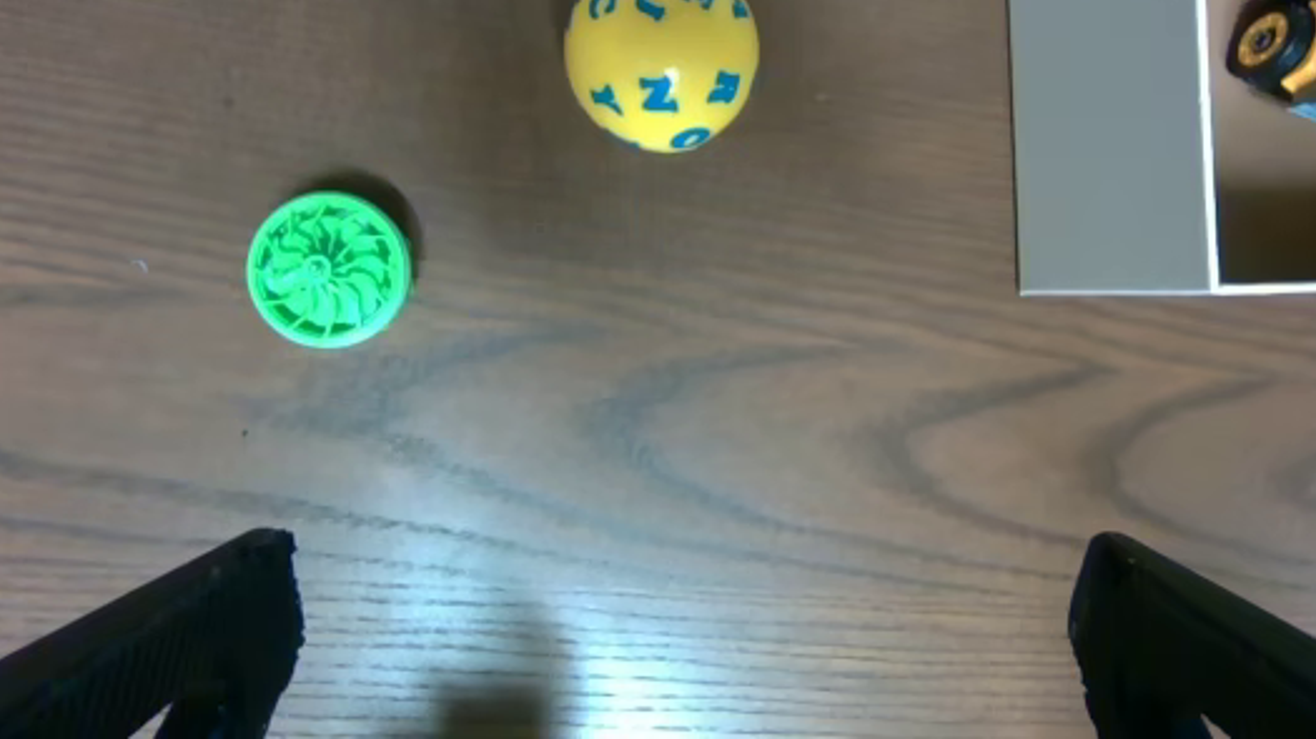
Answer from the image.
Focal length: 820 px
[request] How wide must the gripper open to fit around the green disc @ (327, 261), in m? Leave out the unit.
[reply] 0.052
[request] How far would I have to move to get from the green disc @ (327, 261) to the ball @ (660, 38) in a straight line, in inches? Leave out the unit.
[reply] 5.1
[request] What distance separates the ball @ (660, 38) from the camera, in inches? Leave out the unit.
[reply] 9.7
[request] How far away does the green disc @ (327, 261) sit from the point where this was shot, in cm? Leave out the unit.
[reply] 26.6
